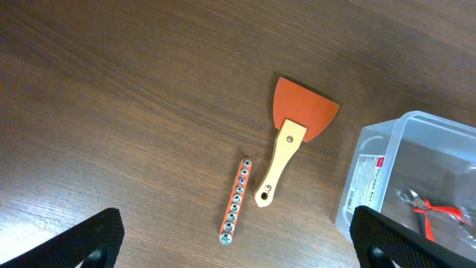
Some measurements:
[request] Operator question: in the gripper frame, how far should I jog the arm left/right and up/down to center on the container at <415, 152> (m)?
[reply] It's 0.277 metres right and 0.119 metres down in the gripper's frame.
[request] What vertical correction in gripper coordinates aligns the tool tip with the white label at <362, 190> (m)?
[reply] Move 0.127 metres down.
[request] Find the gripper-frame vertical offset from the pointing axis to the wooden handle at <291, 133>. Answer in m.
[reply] It's 0.079 metres down in the gripper's frame.
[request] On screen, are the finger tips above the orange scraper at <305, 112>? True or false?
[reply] False.
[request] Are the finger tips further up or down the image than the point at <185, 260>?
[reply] The finger tips are further up in the image.
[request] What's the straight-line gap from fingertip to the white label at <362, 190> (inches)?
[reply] 10.5 inches away.
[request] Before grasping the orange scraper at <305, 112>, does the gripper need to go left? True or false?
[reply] false
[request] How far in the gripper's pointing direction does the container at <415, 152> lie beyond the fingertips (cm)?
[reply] 25.4 centimetres.
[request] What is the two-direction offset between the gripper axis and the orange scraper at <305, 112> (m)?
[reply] Go 0.097 metres right and 0.053 metres down.
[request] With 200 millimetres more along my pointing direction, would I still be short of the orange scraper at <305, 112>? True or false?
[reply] true
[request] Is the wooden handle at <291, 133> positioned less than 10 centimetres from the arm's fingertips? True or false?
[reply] false
